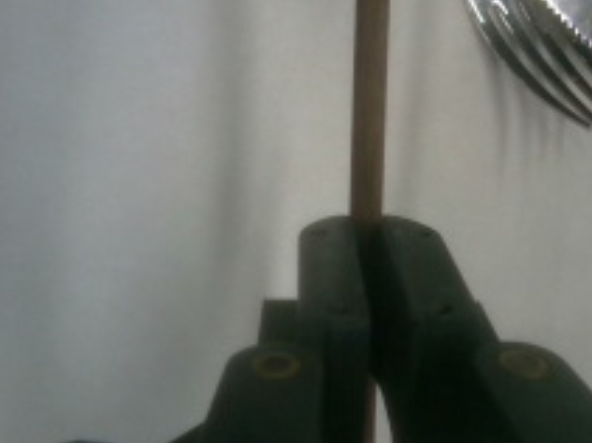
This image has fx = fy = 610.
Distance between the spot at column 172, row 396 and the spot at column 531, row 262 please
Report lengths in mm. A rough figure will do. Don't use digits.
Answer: ninety-nine millimetres
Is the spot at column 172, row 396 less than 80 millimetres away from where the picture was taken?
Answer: nope
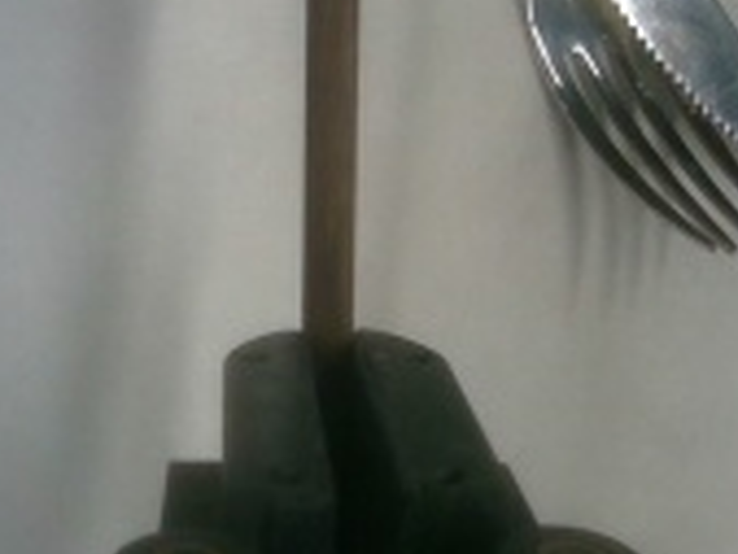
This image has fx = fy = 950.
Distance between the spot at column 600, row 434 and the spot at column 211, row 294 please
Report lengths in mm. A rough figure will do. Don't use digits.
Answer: seventy-four millimetres
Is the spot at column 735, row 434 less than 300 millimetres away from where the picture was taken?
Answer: yep
